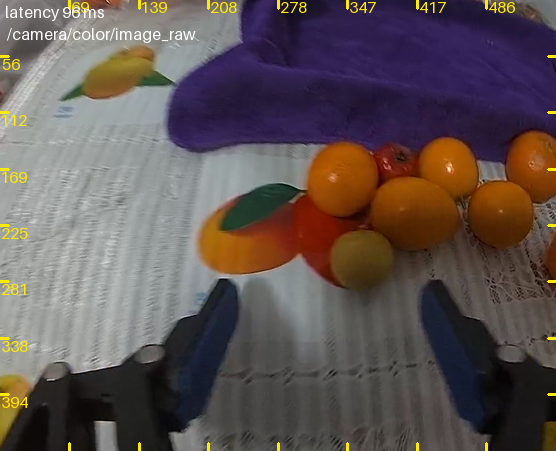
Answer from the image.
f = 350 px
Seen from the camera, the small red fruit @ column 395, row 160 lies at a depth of 153 mm.
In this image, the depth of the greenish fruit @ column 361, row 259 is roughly 129 mm.
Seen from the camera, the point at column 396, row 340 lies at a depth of 127 mm.
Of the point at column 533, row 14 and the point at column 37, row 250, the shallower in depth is the point at column 37, row 250.
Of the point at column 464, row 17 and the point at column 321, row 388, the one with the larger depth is the point at column 464, row 17.
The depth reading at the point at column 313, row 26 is 252 mm.
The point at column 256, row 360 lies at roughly 124 mm from the camera.
